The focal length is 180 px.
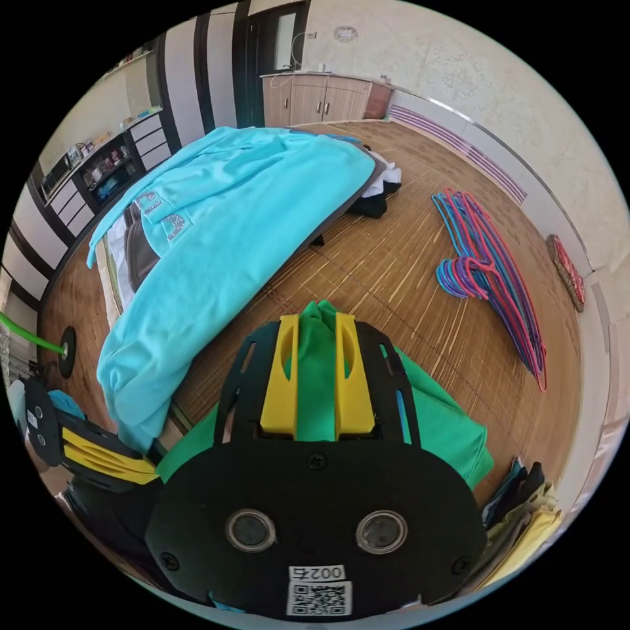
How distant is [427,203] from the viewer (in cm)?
34.7

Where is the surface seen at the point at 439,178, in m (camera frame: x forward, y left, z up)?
(0.452, -0.434, 0.504)

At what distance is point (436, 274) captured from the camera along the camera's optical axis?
0.256 meters

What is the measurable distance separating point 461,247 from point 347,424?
392 millimetres

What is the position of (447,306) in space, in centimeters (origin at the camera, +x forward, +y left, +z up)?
(24.1, -19.8, 2.0)

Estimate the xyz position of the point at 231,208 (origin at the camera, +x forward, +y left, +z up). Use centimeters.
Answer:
(19.7, 11.1, 14.3)

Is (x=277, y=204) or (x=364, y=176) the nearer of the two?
(x=277, y=204)

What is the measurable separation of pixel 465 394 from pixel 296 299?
265 millimetres

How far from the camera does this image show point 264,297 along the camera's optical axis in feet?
0.685

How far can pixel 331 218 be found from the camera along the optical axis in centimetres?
23.6

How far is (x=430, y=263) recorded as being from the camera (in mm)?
267

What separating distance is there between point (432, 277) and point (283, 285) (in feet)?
0.758

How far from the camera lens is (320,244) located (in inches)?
9.71

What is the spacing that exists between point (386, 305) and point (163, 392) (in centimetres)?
27.3

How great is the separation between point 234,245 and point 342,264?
0.461 feet

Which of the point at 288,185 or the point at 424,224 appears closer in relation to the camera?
the point at 288,185

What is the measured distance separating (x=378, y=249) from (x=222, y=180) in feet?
0.951

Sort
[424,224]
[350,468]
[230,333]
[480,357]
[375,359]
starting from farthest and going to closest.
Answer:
[424,224], [480,357], [230,333], [375,359], [350,468]

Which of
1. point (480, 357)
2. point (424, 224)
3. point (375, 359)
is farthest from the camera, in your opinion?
point (424, 224)

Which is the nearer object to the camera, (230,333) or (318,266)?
(230,333)

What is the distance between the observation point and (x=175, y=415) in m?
0.145

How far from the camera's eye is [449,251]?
28.9 cm

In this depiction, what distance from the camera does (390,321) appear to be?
218mm
